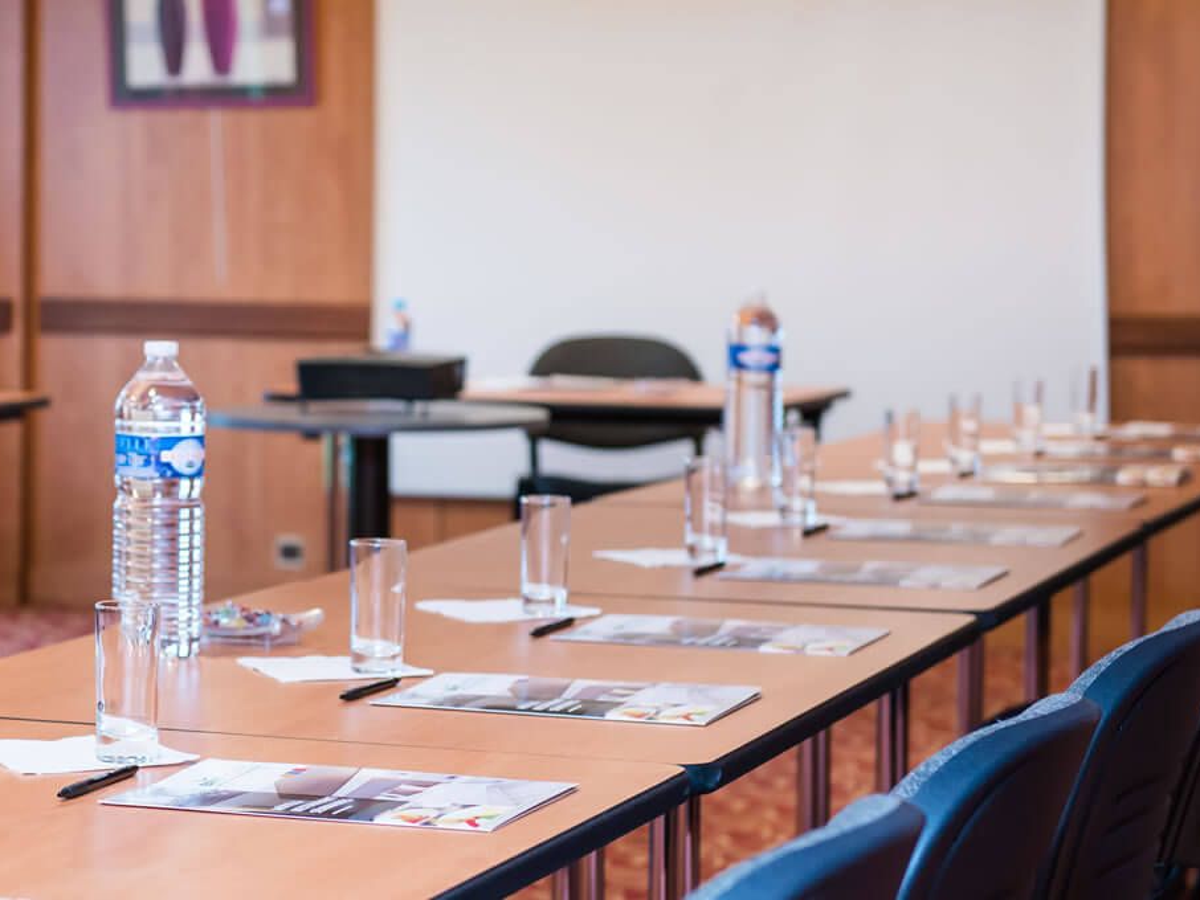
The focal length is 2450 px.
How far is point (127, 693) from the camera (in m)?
1.930
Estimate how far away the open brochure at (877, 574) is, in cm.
306.6
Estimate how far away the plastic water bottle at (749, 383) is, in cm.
458.6
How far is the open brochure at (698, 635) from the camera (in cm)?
256.8
